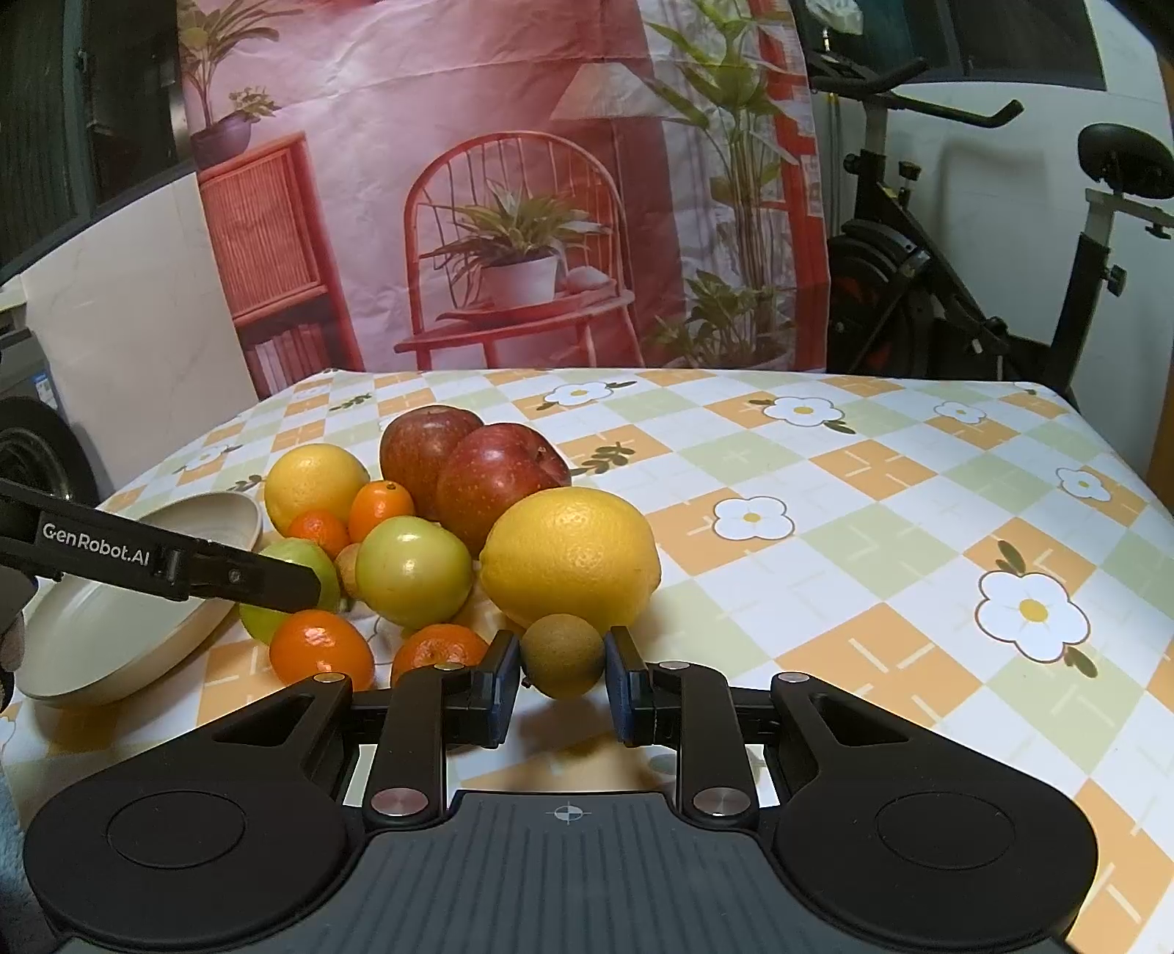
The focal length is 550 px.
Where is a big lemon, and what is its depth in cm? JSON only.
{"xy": [577, 551], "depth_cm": 17.4}
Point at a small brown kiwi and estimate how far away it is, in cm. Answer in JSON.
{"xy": [560, 647], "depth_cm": 13.6}
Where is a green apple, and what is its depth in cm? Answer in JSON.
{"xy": [413, 571], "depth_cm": 20.0}
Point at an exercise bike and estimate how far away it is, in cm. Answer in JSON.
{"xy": [907, 316], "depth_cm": 98.2}
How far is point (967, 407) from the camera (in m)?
0.317
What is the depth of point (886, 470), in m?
0.265
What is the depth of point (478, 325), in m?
0.951
